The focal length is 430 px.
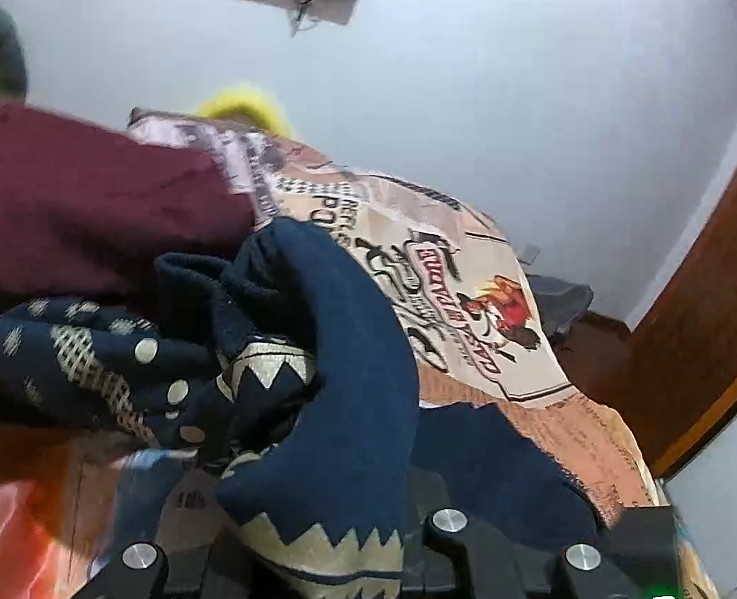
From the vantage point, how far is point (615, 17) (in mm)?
1151

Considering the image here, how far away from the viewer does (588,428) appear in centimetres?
45.3

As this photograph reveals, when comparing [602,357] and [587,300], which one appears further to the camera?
[602,357]

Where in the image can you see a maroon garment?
(33,227)

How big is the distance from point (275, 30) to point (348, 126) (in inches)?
16.33

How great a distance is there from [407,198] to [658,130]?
1.476 m

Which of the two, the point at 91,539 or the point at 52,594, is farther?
the point at 91,539

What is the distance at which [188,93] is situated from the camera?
3.981 ft

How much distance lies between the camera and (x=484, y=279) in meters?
0.725

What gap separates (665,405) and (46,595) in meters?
2.266

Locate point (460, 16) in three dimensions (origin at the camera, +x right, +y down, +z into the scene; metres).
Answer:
(0.298, -0.925, 1.163)

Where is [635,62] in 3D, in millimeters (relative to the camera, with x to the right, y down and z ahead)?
(1036, -946, 1262)

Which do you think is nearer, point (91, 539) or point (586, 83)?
point (91, 539)

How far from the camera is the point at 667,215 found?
5.634 feet

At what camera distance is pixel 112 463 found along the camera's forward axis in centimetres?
26.6

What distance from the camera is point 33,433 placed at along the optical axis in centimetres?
24.2

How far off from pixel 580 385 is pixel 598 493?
1.403m

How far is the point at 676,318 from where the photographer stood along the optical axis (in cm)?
176.5
